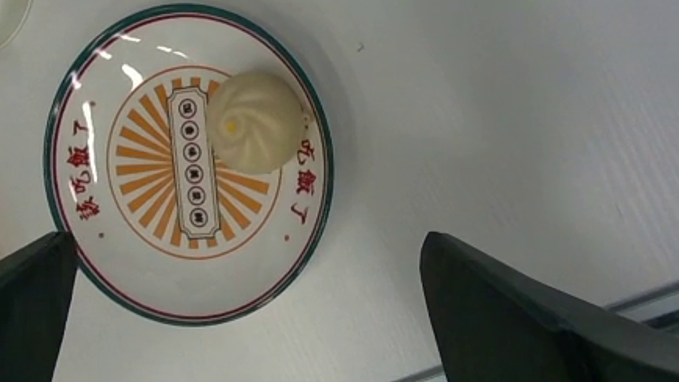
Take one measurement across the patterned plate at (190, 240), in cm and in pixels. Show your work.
Real size ≈ 19.8 cm
Edges: (115, 25), (264, 303)
Apparent size = √((264 − 115)² + (303 − 25)²) = 315 px
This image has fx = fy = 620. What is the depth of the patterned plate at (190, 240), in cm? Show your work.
Depth = focal length × real size / apparent size = 620 × 19.8 / 315 = 39.0 cm
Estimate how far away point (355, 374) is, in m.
0.374
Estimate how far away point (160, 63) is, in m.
0.397
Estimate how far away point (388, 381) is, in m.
0.368
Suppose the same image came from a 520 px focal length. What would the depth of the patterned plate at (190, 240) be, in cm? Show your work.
Depth = focal length × real size / apparent size = 520 × 19.8 / 315 = 32.7 cm
